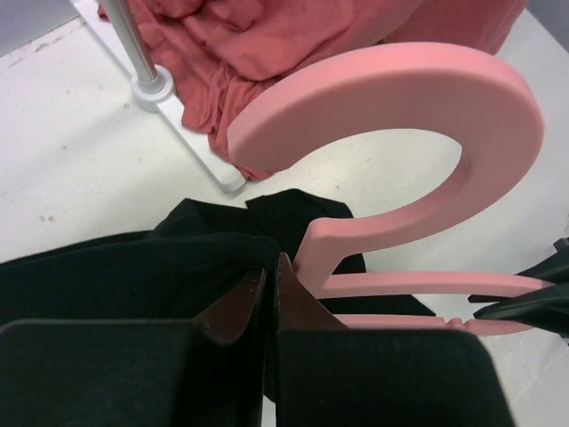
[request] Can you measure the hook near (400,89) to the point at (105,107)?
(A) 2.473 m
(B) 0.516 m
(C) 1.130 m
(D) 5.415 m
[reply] B
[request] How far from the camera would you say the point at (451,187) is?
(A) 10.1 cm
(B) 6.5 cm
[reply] A
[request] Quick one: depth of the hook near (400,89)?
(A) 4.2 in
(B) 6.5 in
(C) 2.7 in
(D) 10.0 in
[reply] C
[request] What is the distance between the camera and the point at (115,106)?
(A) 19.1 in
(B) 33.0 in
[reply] A
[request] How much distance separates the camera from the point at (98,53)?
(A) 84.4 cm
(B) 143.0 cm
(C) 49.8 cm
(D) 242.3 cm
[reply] C
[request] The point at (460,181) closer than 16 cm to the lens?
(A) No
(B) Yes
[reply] B
